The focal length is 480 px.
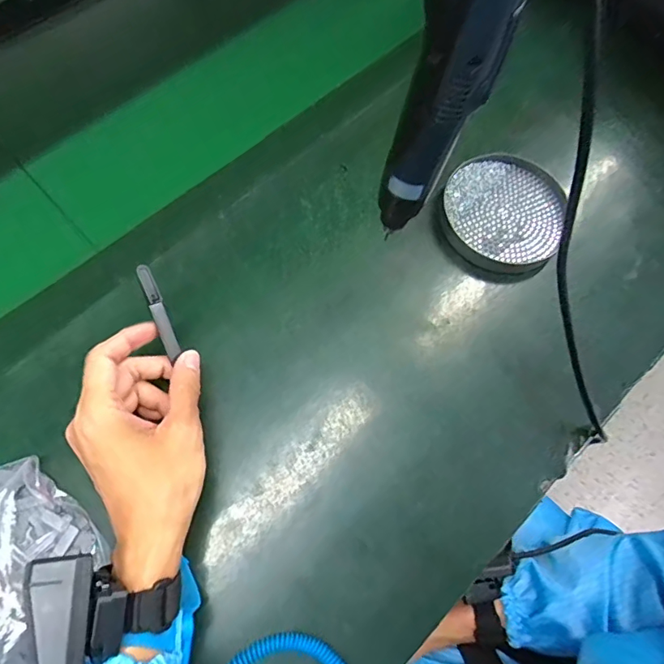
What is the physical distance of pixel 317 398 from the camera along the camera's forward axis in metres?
0.381

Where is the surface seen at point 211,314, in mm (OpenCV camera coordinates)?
(-100, -15, 399)

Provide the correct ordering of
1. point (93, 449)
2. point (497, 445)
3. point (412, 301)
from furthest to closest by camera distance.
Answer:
1. point (412, 301)
2. point (497, 445)
3. point (93, 449)

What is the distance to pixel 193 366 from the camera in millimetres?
344

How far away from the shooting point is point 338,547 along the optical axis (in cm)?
34.5

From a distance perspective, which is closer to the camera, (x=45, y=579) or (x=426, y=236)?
(x=45, y=579)

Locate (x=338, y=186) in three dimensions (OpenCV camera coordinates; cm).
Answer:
(0.6, -13.6, 45.4)

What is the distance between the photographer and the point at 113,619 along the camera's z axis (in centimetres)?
25.8

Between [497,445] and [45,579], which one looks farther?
[497,445]

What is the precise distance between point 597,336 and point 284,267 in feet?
0.895

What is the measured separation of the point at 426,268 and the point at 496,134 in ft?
0.505

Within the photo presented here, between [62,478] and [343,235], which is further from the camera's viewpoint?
[343,235]

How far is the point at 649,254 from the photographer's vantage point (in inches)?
17.75

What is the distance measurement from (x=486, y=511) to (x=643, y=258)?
0.904 feet

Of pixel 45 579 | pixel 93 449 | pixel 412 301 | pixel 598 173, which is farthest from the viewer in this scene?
pixel 598 173

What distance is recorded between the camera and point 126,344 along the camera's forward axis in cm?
33.1

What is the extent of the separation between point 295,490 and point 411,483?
0.284ft

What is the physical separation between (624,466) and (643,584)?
0.878 meters

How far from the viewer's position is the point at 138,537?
0.928ft

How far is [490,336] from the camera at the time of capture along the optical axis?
1.348 feet

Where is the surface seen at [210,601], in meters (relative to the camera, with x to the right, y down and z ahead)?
(-0.082, 0.181, 0.323)

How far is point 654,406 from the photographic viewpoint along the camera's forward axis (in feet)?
4.061

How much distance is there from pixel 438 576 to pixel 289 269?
265 millimetres
